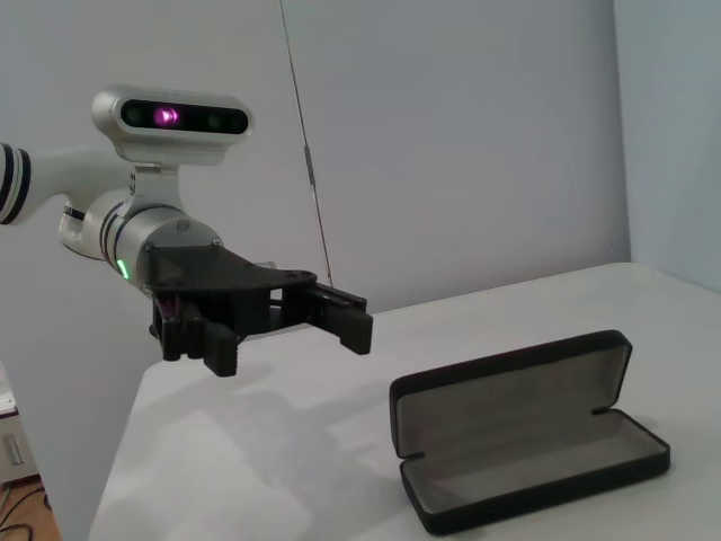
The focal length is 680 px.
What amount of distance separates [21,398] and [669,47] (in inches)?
33.11

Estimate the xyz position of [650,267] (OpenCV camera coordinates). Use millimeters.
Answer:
(355, -6, 864)

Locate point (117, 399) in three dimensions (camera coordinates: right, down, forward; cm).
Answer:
(-31.0, 15.8, 85.2)

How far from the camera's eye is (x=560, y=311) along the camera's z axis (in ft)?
2.552

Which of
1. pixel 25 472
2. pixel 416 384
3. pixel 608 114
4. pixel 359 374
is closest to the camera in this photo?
pixel 416 384

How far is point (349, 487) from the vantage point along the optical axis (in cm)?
49.6

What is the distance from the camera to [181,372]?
76.0 centimetres

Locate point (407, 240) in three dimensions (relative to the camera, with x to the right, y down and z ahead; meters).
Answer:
(0.050, -0.040, 0.862)

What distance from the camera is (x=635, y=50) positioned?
788mm

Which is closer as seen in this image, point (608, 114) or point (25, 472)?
point (608, 114)

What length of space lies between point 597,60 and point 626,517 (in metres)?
0.597

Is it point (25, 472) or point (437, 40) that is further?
point (25, 472)

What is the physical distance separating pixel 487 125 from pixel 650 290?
0.275 metres

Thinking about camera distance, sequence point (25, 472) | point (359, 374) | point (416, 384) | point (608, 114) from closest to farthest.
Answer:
point (416, 384) < point (359, 374) < point (608, 114) < point (25, 472)

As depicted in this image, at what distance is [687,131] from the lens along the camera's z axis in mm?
736

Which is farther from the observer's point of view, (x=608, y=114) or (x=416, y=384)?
(x=608, y=114)

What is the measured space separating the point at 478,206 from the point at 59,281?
513 millimetres

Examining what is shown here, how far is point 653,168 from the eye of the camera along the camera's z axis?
2.633 ft

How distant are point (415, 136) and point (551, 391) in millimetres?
430

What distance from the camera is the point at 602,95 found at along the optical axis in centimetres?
85.2

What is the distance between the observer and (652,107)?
2.571 feet

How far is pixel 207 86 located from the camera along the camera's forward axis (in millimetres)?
771

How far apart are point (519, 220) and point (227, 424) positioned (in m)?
0.461
